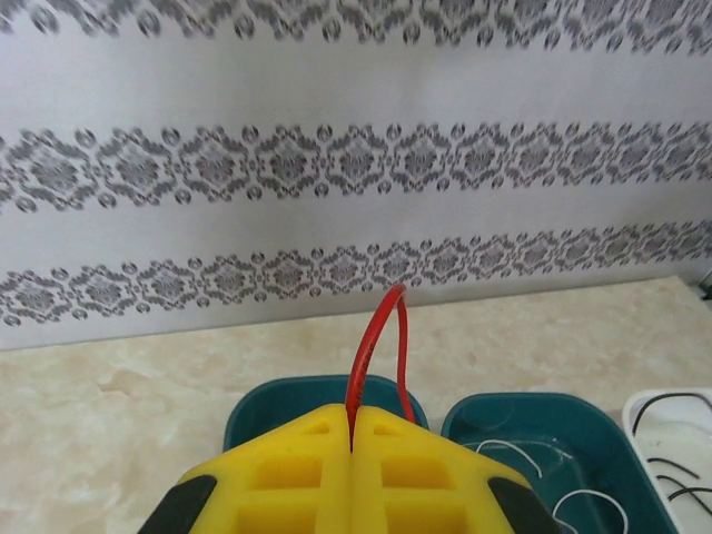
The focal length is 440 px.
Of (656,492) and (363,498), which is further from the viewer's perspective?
(656,492)

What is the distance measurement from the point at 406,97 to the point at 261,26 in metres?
0.12

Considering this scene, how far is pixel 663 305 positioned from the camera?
1.924 ft

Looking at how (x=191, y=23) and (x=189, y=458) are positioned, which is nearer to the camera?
(x=191, y=23)

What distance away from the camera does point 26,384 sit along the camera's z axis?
1.382 feet

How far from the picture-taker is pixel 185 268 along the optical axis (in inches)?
16.73

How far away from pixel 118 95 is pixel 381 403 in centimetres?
32.4

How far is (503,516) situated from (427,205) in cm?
39.9

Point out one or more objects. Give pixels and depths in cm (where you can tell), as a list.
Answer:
- teal bin (258, 402): 37.3 cm
- red cable (362, 352)

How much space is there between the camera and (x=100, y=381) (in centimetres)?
43.2

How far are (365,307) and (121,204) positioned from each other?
28.3 centimetres

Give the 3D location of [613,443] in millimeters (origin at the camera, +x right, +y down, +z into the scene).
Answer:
(230, 150, 375)

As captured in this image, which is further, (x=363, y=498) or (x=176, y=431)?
(x=176, y=431)

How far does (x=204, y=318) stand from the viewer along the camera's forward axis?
478 mm

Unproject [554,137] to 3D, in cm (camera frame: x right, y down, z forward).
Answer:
(19.5, -12.6, 41.2)

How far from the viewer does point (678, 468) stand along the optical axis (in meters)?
0.42

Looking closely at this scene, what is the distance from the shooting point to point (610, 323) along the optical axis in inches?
21.78

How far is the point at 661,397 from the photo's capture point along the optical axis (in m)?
0.40
